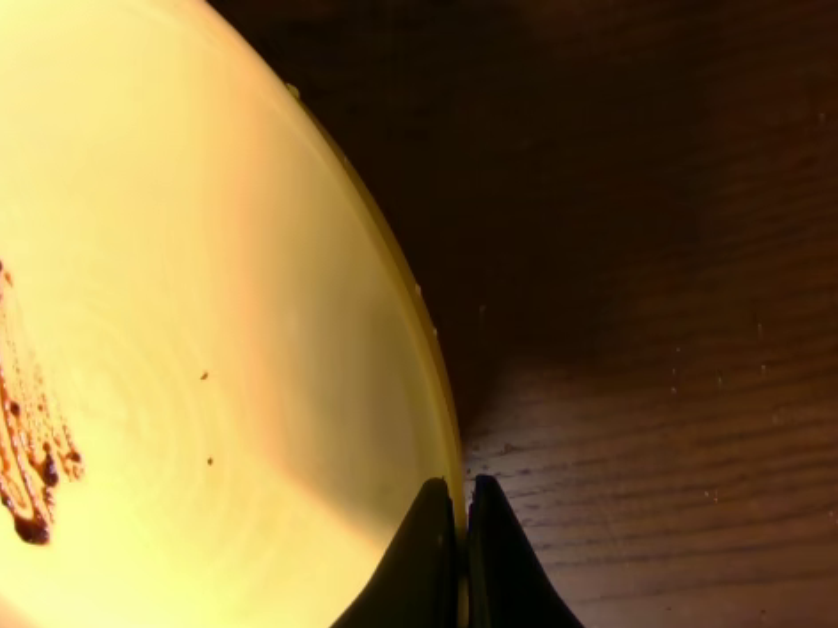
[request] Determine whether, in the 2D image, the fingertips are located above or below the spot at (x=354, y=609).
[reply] Above.
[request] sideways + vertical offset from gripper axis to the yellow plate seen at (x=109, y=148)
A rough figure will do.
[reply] 6 centimeters to the left and 6 centimeters up.
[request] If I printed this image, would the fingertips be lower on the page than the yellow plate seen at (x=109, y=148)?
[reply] Yes.
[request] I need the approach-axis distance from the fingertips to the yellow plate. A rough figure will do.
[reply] 4 centimeters.
